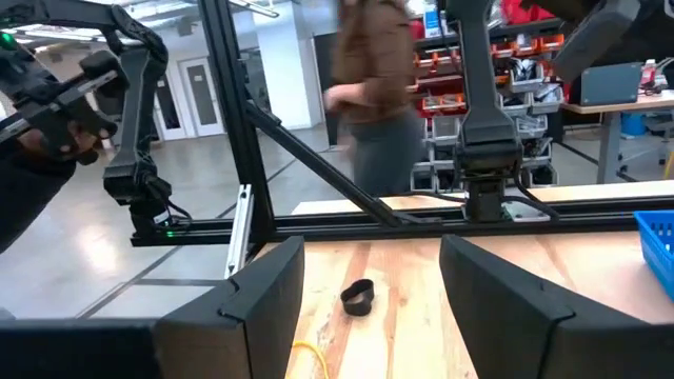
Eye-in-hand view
left/right distance from the fingertips to the blue basket near (656,221)
Measure in millimetres. Number only. Use signs: + is left. -> -351
So how far away from us is the blue basket near (656,221) in this picture? Measure in millimetres. Number only. -> 384
